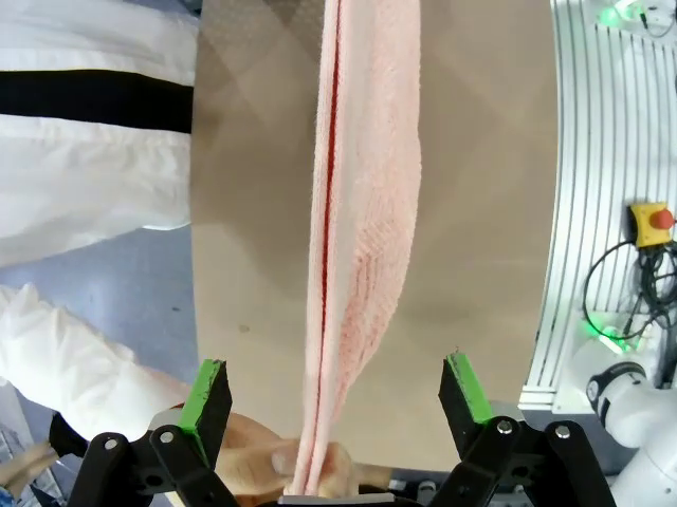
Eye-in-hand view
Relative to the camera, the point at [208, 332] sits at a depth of 678 mm.
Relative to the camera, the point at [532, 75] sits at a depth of 482 mm.
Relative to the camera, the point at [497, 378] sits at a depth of 588 mm.
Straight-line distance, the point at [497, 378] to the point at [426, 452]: 198 mm.
